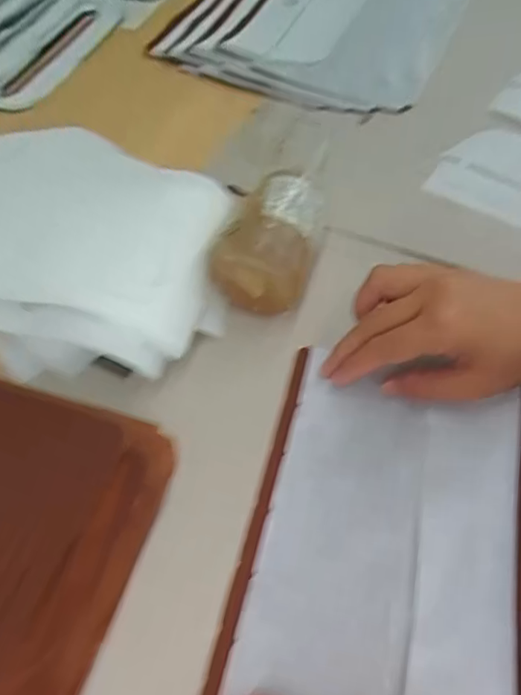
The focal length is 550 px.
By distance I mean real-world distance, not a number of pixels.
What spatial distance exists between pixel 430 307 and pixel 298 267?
9.3 cm

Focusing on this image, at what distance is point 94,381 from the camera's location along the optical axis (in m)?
0.377

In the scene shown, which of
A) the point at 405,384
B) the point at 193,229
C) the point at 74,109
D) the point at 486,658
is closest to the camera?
the point at 486,658

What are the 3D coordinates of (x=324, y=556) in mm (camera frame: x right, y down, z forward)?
(36, 117, 300)

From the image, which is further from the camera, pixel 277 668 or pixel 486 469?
pixel 486 469

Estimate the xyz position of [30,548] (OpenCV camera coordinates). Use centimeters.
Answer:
(-12.3, 10.8, 29.2)

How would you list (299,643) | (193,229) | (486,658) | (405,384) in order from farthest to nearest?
(193,229)
(405,384)
(299,643)
(486,658)

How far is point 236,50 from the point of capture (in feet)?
1.847

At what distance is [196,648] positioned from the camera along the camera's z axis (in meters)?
0.291

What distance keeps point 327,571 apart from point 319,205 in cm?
24.5

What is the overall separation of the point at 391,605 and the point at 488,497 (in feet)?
0.258

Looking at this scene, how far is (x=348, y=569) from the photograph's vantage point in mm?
294

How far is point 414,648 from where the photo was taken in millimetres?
261

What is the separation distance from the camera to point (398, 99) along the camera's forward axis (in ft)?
2.036

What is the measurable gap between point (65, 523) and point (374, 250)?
281mm

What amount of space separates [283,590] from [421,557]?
7.8cm

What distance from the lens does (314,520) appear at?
313mm

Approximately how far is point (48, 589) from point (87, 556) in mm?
25

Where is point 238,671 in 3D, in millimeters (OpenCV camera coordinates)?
(-12, 169, 274)

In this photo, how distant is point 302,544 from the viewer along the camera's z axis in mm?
305

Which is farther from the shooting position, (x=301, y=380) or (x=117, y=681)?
(x=301, y=380)

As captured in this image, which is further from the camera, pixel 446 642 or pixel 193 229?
pixel 193 229

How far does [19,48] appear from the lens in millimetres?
597
